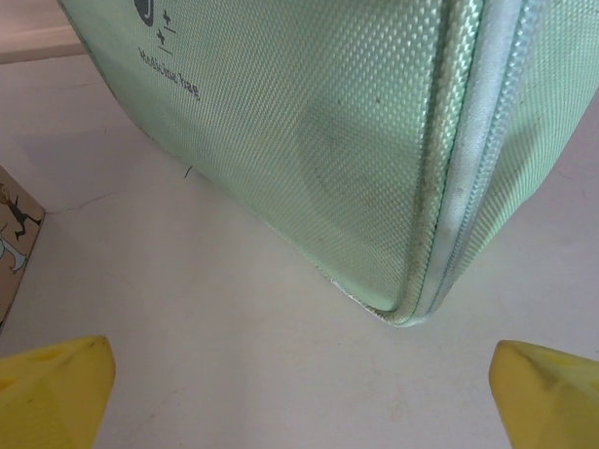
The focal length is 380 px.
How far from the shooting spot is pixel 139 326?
0.605 feet

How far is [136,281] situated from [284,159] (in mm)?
121

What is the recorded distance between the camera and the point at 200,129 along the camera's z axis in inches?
6.74

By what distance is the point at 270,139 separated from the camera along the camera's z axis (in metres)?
0.13

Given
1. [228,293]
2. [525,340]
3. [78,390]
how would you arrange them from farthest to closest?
[228,293]
[525,340]
[78,390]

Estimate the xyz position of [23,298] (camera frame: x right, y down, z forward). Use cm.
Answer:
(-15.0, 4.0, 20.6)

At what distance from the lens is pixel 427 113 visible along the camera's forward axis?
0.08 metres

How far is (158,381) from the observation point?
166 millimetres

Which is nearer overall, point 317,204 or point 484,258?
point 317,204

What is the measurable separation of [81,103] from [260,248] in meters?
0.25

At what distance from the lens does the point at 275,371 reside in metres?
0.16

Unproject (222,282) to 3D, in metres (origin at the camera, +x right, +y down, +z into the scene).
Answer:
(-0.039, 0.029, 0.194)

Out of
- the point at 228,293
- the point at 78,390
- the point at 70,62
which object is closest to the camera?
the point at 78,390

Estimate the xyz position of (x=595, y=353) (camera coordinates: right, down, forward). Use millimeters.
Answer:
(115, 50, 149)

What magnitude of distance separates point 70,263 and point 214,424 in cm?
13.1

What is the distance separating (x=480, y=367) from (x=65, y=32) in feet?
1.71

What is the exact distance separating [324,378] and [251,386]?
31 millimetres

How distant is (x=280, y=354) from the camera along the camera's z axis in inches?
6.55

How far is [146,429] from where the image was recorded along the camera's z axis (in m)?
0.15

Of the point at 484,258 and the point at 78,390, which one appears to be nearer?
the point at 78,390

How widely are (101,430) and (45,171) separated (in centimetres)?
20.5

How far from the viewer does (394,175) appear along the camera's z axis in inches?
3.65

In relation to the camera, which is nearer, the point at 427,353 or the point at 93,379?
the point at 93,379
